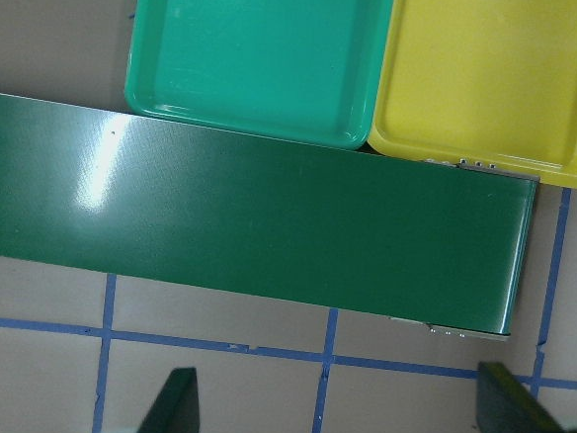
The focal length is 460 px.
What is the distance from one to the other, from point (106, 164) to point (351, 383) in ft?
1.130

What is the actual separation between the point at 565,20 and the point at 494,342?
0.358 metres

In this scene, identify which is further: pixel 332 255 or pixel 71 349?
pixel 71 349

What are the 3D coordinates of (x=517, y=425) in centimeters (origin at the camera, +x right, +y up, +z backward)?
(5.9, -5.4, -11.7)

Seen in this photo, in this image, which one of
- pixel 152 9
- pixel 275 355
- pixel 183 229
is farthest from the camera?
pixel 275 355

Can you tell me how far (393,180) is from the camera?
427 mm

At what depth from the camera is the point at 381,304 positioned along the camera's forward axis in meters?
0.434

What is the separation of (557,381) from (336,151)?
0.369 metres

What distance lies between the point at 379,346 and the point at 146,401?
26.6 centimetres

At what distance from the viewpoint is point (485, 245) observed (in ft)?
1.412

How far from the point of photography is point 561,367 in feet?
1.679

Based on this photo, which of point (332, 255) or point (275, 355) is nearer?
point (332, 255)

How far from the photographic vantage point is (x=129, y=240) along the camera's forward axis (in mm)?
433

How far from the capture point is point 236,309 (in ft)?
1.664

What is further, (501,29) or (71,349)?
(71,349)

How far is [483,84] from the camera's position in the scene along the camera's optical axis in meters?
0.484

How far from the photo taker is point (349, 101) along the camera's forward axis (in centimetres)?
48.3

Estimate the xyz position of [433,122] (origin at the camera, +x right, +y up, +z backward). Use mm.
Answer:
(155, 101, -488)

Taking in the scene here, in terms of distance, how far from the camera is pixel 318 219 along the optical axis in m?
0.430

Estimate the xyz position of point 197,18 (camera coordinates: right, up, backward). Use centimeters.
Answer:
(-9.5, 20.7, -48.0)

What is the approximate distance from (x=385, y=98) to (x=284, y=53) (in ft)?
0.384

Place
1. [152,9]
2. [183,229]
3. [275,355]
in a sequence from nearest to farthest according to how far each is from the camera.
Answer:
[183,229]
[152,9]
[275,355]

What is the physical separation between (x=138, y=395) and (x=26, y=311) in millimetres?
153
